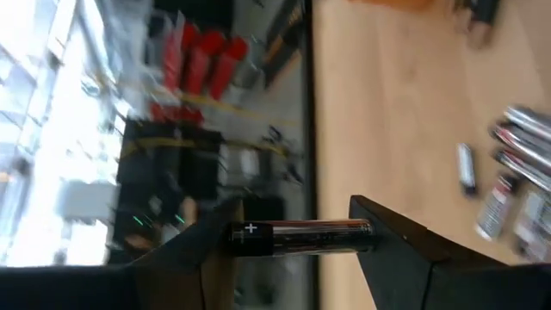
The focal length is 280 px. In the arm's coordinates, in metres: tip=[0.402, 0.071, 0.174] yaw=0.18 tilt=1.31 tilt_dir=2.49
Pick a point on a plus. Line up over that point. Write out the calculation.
Plus: at (250, 227)
Where the gripper would land: right of the image
Gap right in the image ≈ 0.017 m (measured in the arm's xy plane; from this camera angle, the point appears left of the landing spot)
Gap up in the image ≈ -0.013 m
Image right, in the arm's axes = (cos(yaw), sin(yaw)) = (cos(0.18), sin(0.18)) = (0.984, 0.179)
Image up, in the arm's axes = (-sin(yaw), cos(yaw)) = (-0.179, 0.984)
Move = gap right * image right + gap up * image up = 0.017 * (0.984, 0.179) + (-0.013) * (-0.179, 0.984) = (0.019, -0.010) m
Target = tip + move = (0.402, 0.071) + (0.019, -0.010) = (0.421, 0.061) m
Distance to move = sqrt(0.019^2 + (-0.010)^2) = 0.021 m
Lined up before the move (within 0.02 m)? 0.021 >= 0.02, so no
